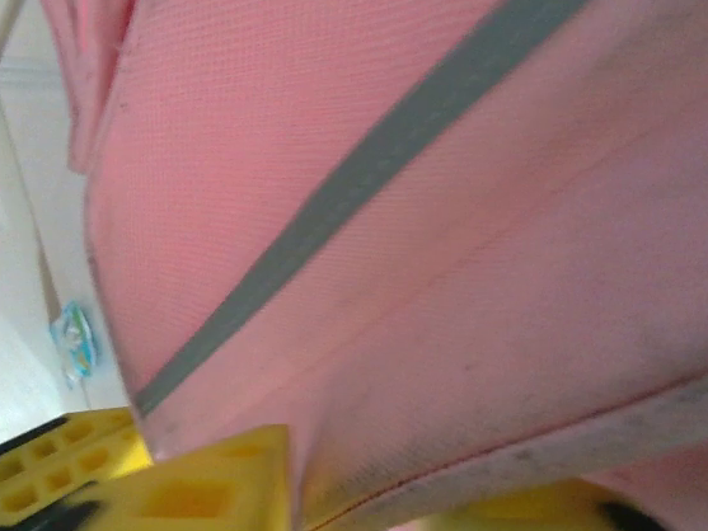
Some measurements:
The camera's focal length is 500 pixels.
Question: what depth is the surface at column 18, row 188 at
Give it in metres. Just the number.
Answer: 0.661

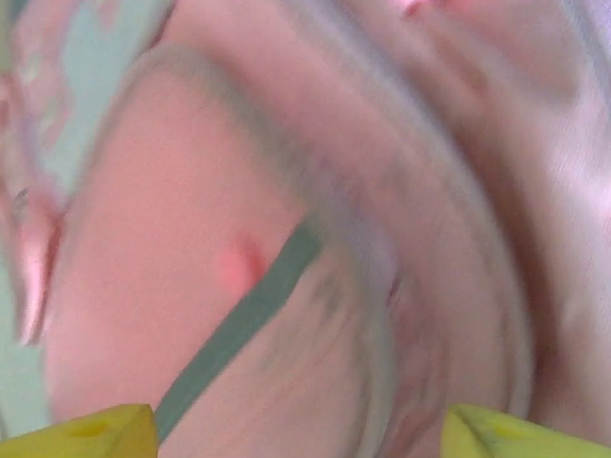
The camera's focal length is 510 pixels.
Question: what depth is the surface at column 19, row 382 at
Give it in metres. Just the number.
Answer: 0.623

